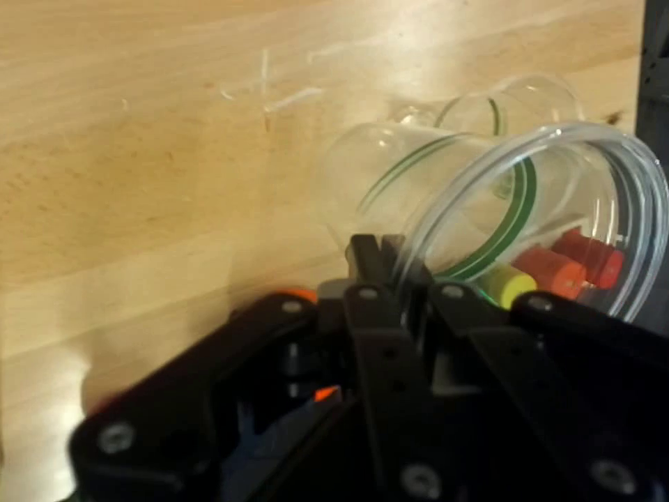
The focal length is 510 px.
Operator: So how far is pixel (x=661, y=65) from pixel (x=34, y=160)?
Options: 65 inches | 93 inches
Robot: 65 inches
Operator: So how far is pixel (x=136, y=426) from pixel (x=37, y=33)?
Options: 42 inches | 12 inches | 22 inches
Robot: 12 inches
Operator: So how far is pixel (x=10, y=372) from pixel (x=479, y=116)?
Options: 8 inches | 15 inches
Robot: 15 inches
